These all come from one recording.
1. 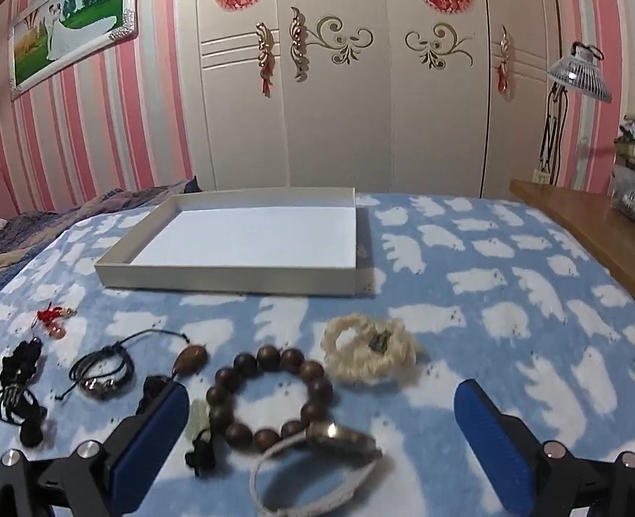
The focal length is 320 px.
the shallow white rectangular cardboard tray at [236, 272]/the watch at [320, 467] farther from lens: The shallow white rectangular cardboard tray.
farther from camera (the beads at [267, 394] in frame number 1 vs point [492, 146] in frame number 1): Point [492, 146] in frame number 1.
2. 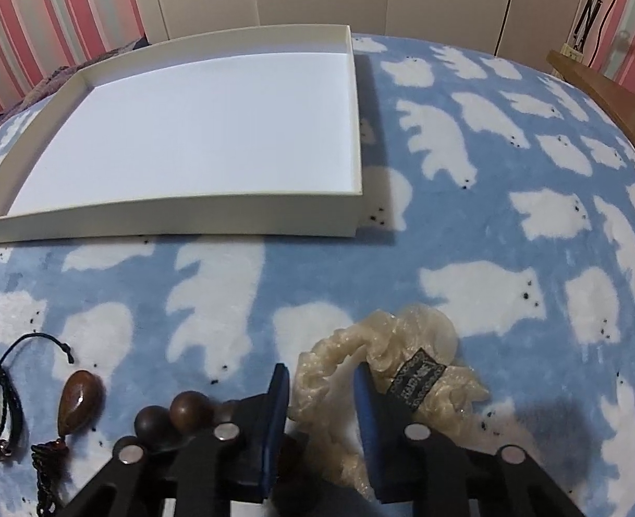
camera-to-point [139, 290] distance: 15 cm.
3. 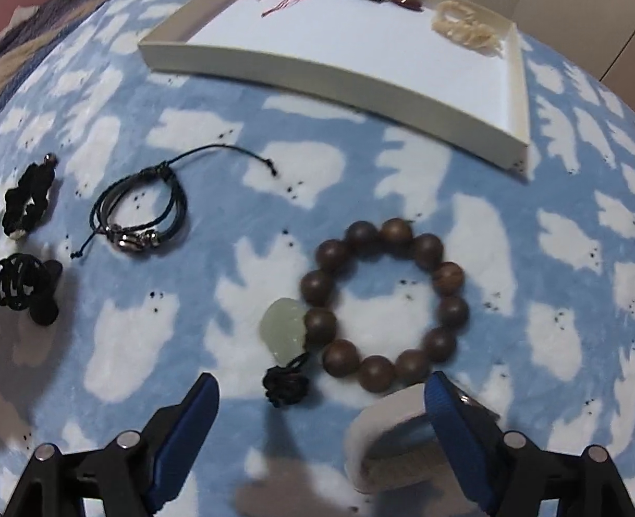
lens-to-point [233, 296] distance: 17 cm.
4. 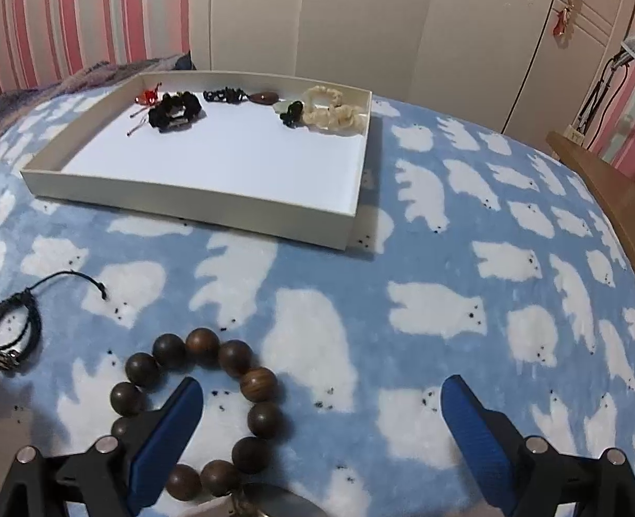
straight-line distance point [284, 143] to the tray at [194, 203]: 13 cm.
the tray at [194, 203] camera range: 21 cm.
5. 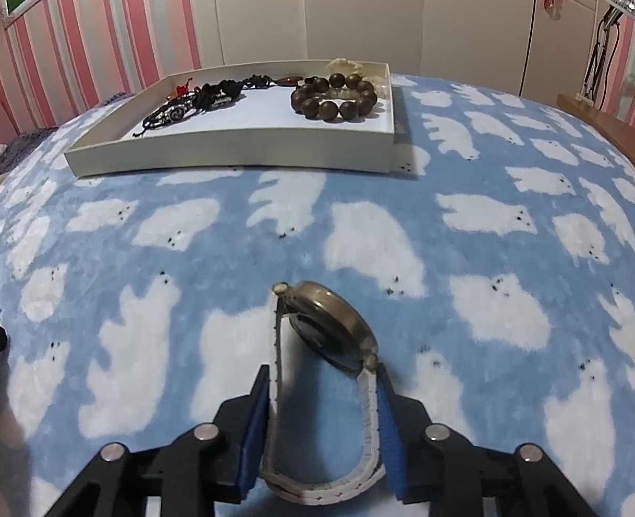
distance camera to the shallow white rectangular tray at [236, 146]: 23 cm.
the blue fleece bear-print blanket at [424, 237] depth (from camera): 18 cm.
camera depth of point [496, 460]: 6 cm.
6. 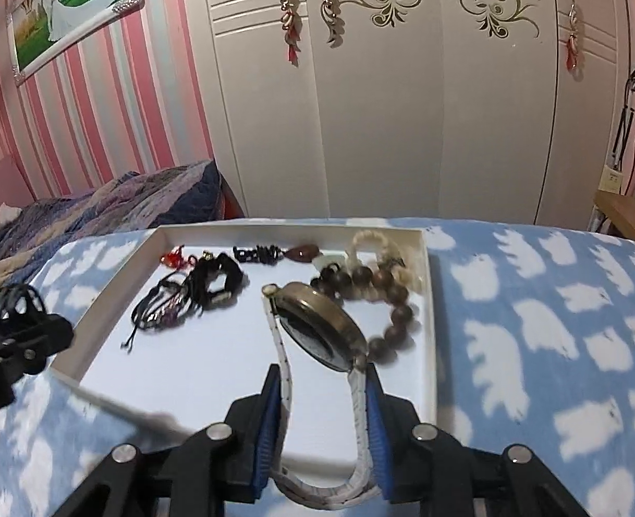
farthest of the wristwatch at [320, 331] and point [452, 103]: Point [452, 103].
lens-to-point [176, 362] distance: 25 cm.
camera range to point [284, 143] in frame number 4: 31 cm.
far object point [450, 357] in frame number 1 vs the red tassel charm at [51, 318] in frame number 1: The red tassel charm at [51, 318] in frame number 1.
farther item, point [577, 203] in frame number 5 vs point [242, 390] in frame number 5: Point [577, 203] in frame number 5.
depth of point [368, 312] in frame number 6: 28 cm.
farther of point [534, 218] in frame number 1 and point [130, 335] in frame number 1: Point [534, 218] in frame number 1.
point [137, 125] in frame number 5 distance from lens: 35 cm.
